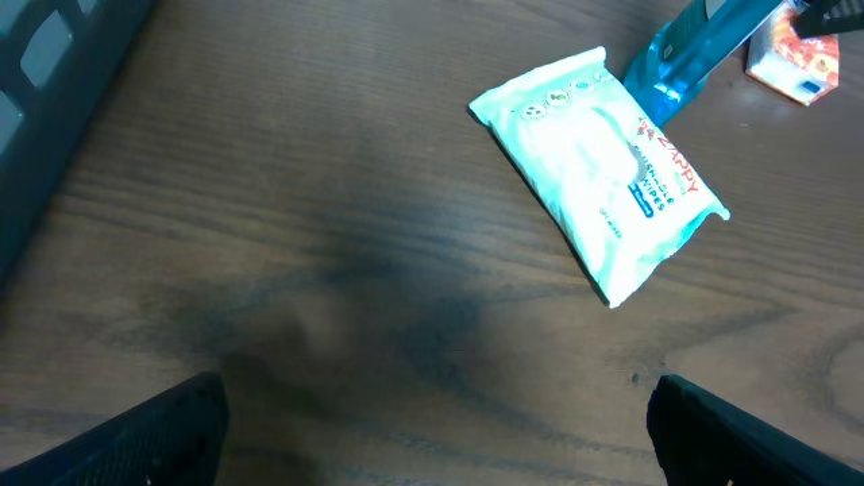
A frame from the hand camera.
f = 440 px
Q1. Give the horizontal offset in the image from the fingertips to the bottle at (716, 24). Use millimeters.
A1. 139 mm to the right to line up with the bottle at (716, 24).

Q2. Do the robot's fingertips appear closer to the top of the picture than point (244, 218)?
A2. No.

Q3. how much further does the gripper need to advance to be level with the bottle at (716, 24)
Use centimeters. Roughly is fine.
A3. 17 cm.

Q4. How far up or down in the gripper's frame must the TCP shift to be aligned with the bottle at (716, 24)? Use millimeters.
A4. The up/down move of the end effector in its own frame that lines it up with the bottle at (716, 24) is 75 mm up.

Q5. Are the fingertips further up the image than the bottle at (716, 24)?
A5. No.

